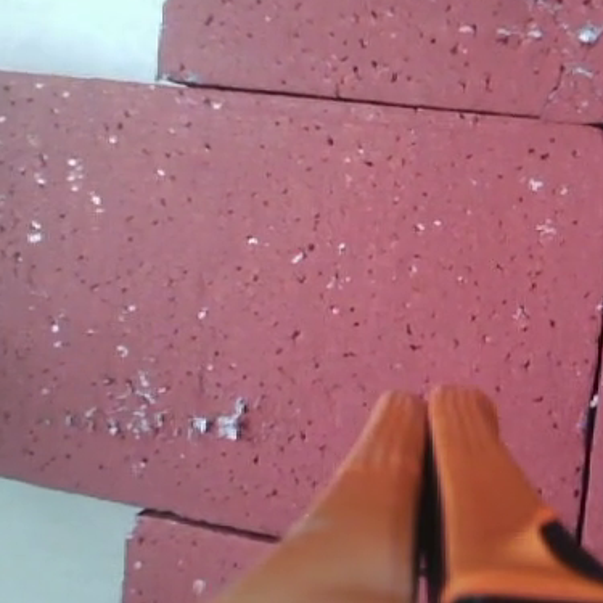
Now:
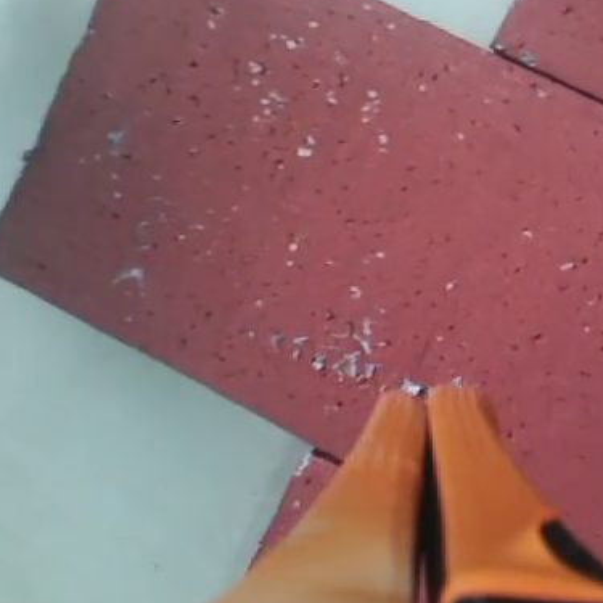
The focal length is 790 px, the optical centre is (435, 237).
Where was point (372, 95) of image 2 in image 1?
[72, 163]
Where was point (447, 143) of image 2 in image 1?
[152, 183]
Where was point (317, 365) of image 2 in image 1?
[113, 430]
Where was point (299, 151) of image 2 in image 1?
[30, 239]
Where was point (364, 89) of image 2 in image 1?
[64, 160]
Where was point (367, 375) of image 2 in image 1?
[158, 424]
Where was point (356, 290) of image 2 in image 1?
[122, 348]
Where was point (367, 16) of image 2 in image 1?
[43, 94]
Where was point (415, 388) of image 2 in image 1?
[203, 422]
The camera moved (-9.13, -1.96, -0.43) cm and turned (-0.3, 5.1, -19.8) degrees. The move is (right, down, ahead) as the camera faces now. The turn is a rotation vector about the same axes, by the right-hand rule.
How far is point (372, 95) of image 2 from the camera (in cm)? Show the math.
Same point in image 1: (72, 163)
Lens distortion: small
With the camera's turn undone = (72, 163) rotated by (0.3, -5.1, 19.8) degrees = (34, 19)
Disparity in x = 34 - 372 = -338 px
Pixels from centre = 34 - 435 = -401 px
Depth = (focal length * move right - pixels from centre * move ahead) / disparity = (790 * (-9.13) - (-401) * (-0.43)) / (-338) = (-7212.7 - 172.43) / (-338) = -7385.13 / (-338) = 21.8 cm
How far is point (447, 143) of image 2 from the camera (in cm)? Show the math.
Same point in image 1: (152, 183)
Lens distortion: small
With the camera's turn undone = (152, 183) rotated by (0.3, -5.1, 19.8) degrees = (109, 69)
Disparity in x = 109 - 447 = -338 px
Pixels from centre = 109 - 435 = -326 px
Depth = (focal length * move right - pixels from centre * move ahead) / disparity = (790 * (-9.13) - (-326) * (-0.43)) / (-338) = (-7212.7 - 140.18) / (-338) = -7352.88 / (-338) = 21.8 cm
